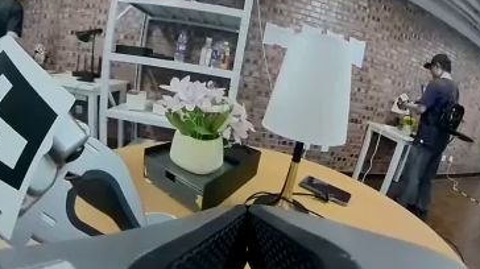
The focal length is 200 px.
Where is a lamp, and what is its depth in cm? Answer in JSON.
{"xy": [313, 90], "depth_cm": 28.9}
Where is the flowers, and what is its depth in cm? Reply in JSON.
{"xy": [201, 104], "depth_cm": 37.9}
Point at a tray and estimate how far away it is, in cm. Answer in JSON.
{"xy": [209, 173], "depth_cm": 41.9}
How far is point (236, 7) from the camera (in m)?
1.794
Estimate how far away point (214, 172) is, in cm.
43.1
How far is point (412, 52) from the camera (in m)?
2.037
